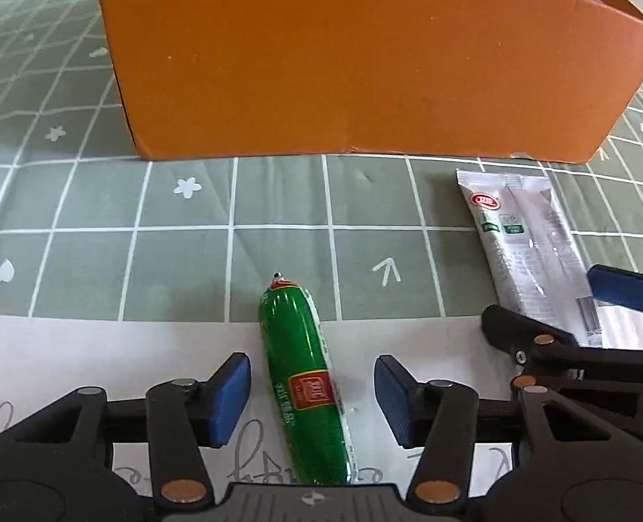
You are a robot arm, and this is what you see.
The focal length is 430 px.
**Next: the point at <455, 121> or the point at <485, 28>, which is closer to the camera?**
the point at <485, 28>

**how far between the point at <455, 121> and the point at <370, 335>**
12.5 cm

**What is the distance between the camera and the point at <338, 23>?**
16.1 cm

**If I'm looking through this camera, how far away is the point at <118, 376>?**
15.9 cm

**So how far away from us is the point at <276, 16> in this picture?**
15.5 cm

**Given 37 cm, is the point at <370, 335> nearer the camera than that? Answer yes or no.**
yes

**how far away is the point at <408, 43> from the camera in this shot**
17.2 cm

